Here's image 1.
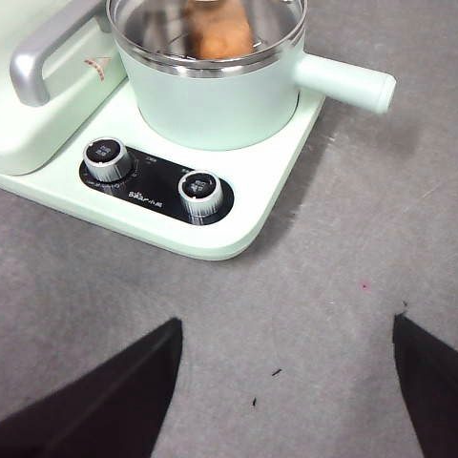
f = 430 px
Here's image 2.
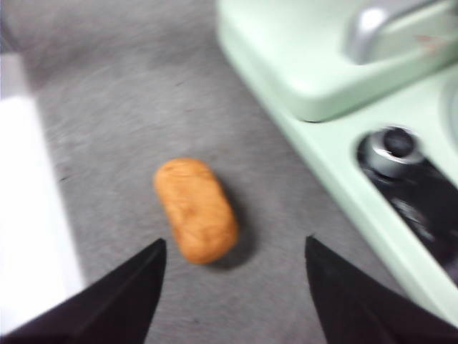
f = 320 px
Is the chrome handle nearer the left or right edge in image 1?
left
